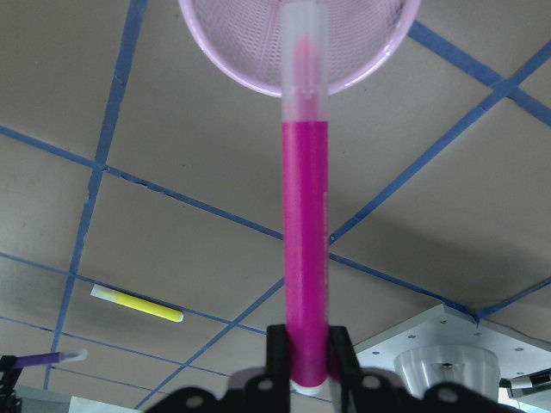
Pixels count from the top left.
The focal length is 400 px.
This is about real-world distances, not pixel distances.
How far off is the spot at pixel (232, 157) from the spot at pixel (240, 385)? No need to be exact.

25 centimeters

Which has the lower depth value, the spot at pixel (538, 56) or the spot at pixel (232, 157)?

the spot at pixel (538, 56)

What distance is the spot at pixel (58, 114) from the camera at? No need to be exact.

33 centimeters

